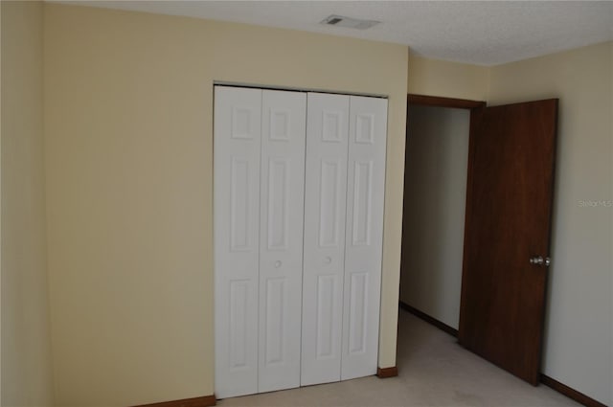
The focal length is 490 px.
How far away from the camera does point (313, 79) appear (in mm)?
3166

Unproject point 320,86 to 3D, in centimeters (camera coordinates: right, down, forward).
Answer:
(9, -76, 319)

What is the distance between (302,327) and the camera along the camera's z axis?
335 centimetres

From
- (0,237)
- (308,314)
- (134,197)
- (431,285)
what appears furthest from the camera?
(431,285)

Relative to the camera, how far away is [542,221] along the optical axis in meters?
3.42

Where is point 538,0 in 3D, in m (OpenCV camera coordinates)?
(1.14, -1.00, 2.40)

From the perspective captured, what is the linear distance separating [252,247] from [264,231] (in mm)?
132

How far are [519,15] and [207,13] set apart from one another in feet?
5.68

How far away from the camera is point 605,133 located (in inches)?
123

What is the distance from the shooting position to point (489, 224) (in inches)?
153

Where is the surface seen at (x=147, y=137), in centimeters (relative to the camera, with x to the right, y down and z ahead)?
(-92, -38, 283)

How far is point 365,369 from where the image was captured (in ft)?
11.7

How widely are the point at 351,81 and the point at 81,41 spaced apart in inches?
64.6

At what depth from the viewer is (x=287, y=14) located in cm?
277

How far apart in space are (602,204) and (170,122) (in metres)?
2.77

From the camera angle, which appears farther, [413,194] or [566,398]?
[413,194]

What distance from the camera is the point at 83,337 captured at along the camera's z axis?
2820mm

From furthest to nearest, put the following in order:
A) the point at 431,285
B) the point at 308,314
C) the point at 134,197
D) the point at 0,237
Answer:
the point at 431,285
the point at 308,314
the point at 134,197
the point at 0,237

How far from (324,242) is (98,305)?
4.79 feet

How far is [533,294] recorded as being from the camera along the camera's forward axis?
3490 millimetres

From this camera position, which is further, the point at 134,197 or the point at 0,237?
the point at 134,197

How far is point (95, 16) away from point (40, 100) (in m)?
0.56

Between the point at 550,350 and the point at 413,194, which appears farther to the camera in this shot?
the point at 413,194
